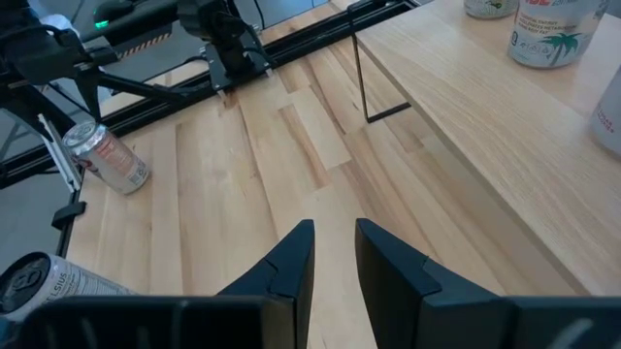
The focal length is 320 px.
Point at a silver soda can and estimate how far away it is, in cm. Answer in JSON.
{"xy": [100, 151], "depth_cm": 47.2}
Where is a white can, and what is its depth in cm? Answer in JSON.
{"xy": [557, 23], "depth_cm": 23.7}
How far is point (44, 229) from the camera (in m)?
0.551
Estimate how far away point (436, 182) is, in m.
0.400
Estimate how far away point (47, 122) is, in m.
0.580
